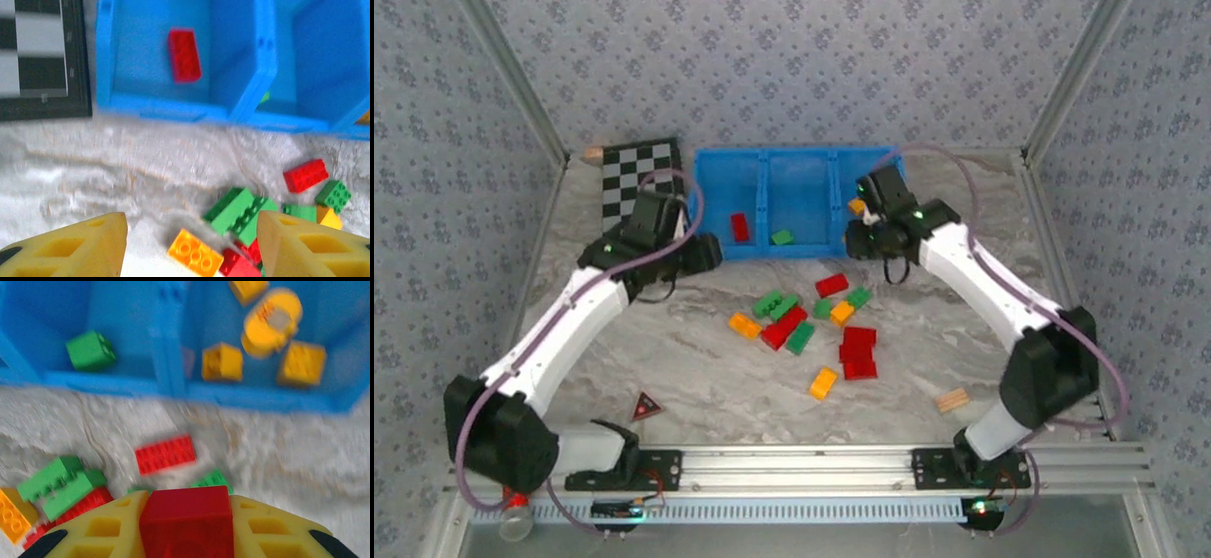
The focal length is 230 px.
Which is at a greater distance from the camera, the orange brick near (x=196, y=252) or pixel (x=224, y=132)? Of the orange brick near (x=196, y=252) and pixel (x=224, y=132), the one farther from the camera is pixel (x=224, y=132).
Estimate the camera's range to pixel (x=185, y=41). Pixel (x=185, y=41) is at a depth of 11.4 in.
Let me know how far beyond pixel (x=359, y=66) pixel (x=275, y=188) sits along the viewing direction. From the camera, pixel (x=275, y=188) is more distant than pixel (x=359, y=66) by 2.0 in.
Range to pixel (x=71, y=222)? In camera coordinates, pixel (x=71, y=222) has a depth of 9.6 in.
Is pixel (x=255, y=186) farther from the camera than pixel (x=2, y=162), or is it the other way around? Between pixel (x=2, y=162) and pixel (x=255, y=186), the one that lies farther from the camera is pixel (x=255, y=186).
Estimate the true distance between pixel (x=359, y=66) and the orange brick near (x=196, y=252). The orange brick near (x=196, y=252) lies at a distance from pixel (x=359, y=66) of about 11.8 in.
